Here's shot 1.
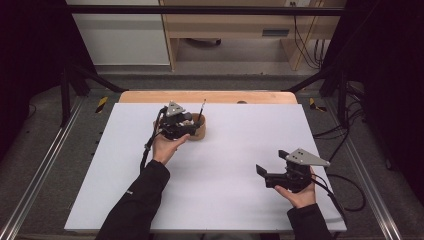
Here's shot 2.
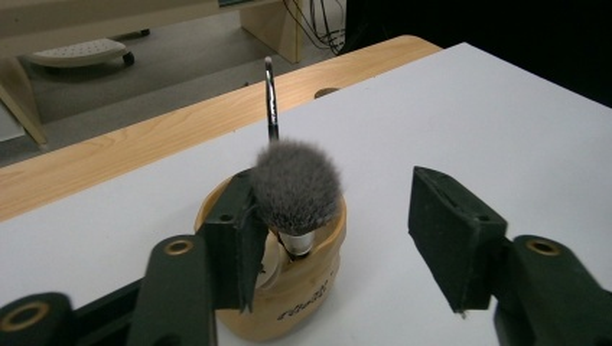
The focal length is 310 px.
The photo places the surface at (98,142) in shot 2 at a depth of 33.0 centimeters.
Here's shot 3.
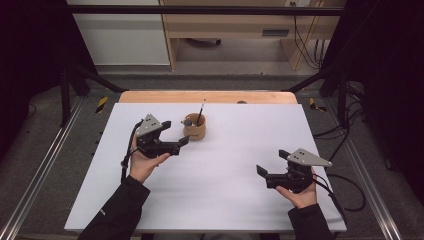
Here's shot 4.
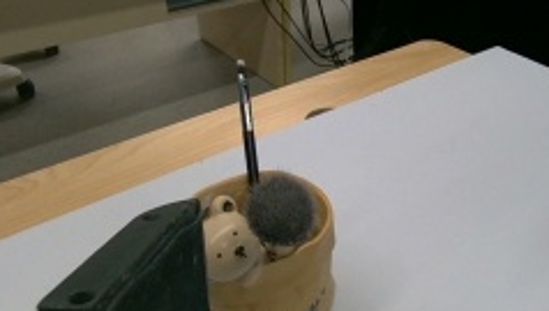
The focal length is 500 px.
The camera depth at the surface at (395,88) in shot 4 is 50.7 centimeters.
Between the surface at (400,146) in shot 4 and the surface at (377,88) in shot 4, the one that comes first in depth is the surface at (400,146) in shot 4.
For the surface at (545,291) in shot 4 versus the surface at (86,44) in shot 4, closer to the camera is the surface at (545,291) in shot 4.
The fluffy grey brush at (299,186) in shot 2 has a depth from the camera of 7.9 centimeters.
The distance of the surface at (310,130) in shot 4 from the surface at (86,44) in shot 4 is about 196.5 centimeters.
